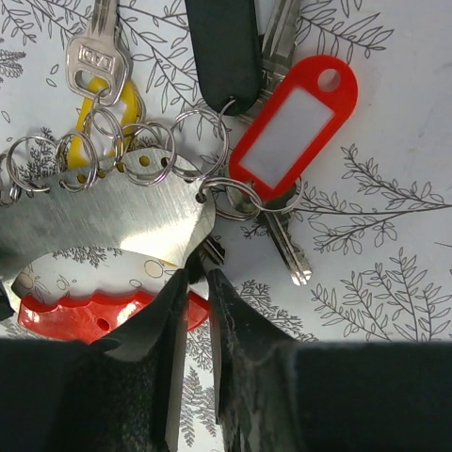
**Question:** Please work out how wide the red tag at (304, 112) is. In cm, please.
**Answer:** I'd estimate 2.2cm.

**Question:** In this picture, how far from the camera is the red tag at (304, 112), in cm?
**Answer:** The red tag at (304, 112) sits about 11.2cm away.

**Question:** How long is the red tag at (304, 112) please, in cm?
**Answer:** Around 4.4cm, longest side.

